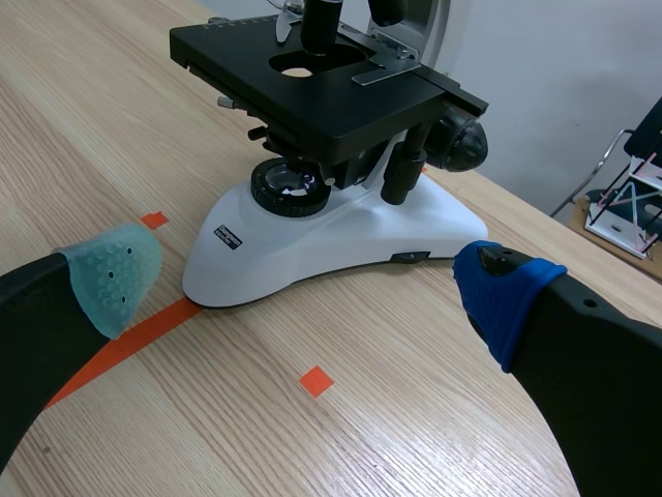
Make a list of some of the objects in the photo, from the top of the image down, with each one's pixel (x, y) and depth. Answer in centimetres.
black and white microscope: [352, 119]; 21.5 cm
orange tape: [153, 221]; 38.3 cm
orange tape: [141, 335]; 30.3 cm
orange tape: [316, 381]; 30.9 cm

